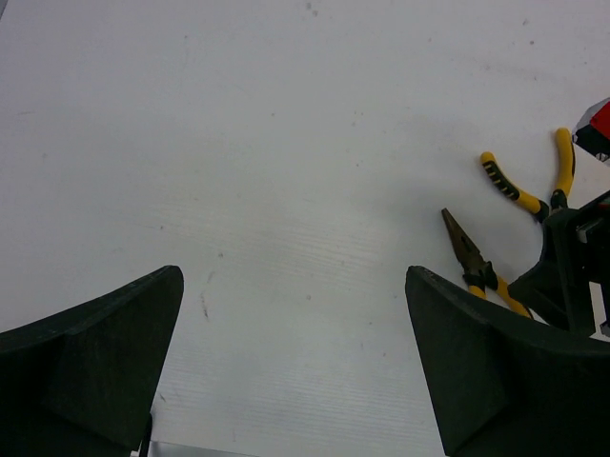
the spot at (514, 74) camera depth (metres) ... 0.427
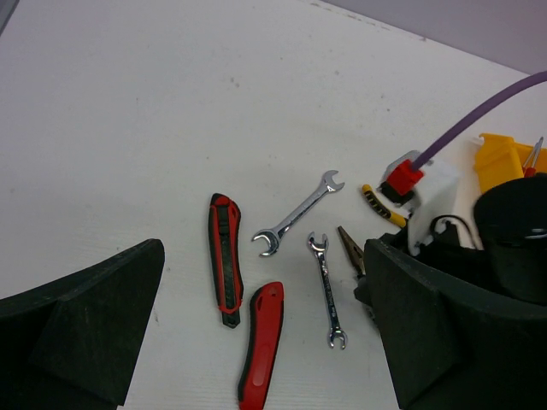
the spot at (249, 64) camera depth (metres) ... 0.513
